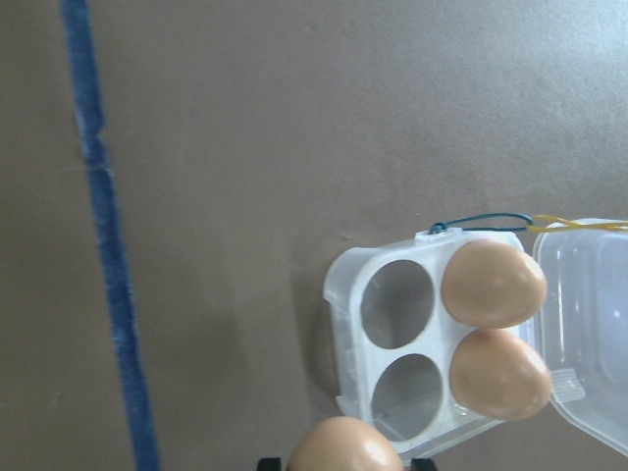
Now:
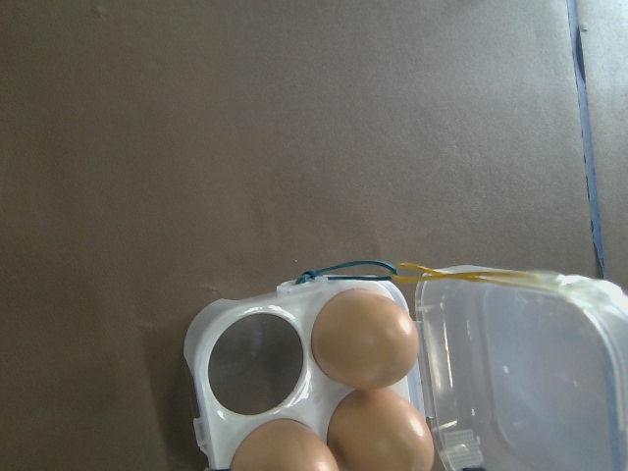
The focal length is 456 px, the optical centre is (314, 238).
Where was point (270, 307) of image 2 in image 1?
[410, 255]
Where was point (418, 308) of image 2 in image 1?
[536, 258]
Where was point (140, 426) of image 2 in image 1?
[290, 355]
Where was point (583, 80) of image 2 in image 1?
out of view
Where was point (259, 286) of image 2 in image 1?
[386, 236]
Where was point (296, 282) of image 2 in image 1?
[429, 232]
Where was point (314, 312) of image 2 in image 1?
[445, 260]
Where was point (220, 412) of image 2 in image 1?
[367, 345]
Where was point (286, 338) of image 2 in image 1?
[411, 283]
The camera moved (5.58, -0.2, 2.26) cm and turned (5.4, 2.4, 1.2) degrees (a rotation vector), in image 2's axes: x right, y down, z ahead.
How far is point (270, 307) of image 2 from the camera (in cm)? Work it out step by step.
In image 1: (410, 255)
Lens distortion: small
With the camera's turn undone = (410, 255) rotated by (-5.4, -2.4, -1.2) degrees = (392, 296)
Shift in x = 392 - 270 = 122 px
Pixels from centre = 392 - 314 = 78 px
Depth = (focal length × move right - pixels from centre × move ahead) / shift = (456 × 5.58 - 78 × 2.26) / 122 = (2544.48 - 176.28) / 122 = 2368.2 / 122 = 19.4 cm
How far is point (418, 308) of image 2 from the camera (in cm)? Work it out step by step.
In image 1: (536, 258)
Lens distortion: small
With the camera's turn undone = (536, 258) rotated by (-5.4, -2.4, -1.2) degrees = (515, 296)
Shift in x = 515 - 418 = 97 px
Pixels from centre = 515 - 314 = 201 px
Depth = (focal length × move right - pixels from centre × move ahead) / shift = (456 × 5.58 - 201 × 2.26) / 97 = (2544.48 - 454.26) / 97 = 2090.22 / 97 = 21.5 cm
